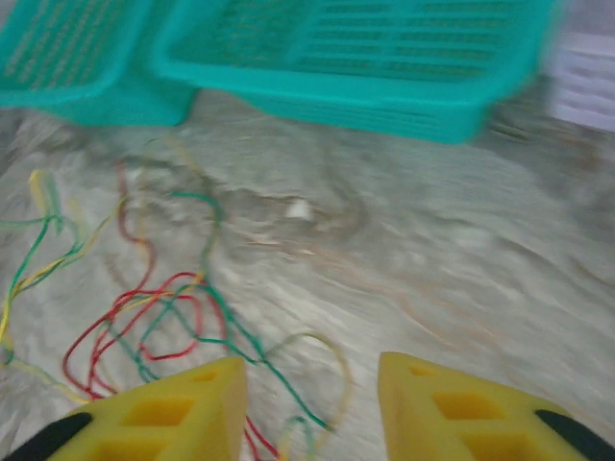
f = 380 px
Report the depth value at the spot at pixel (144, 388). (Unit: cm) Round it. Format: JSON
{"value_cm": 7}
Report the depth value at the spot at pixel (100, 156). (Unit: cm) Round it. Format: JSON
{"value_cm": 45}
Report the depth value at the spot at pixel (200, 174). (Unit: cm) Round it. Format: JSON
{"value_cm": 37}
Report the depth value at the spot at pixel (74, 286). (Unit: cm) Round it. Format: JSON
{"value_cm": 40}
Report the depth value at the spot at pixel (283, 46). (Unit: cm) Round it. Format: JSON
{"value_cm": 36}
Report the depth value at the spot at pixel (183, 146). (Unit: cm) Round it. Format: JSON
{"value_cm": 40}
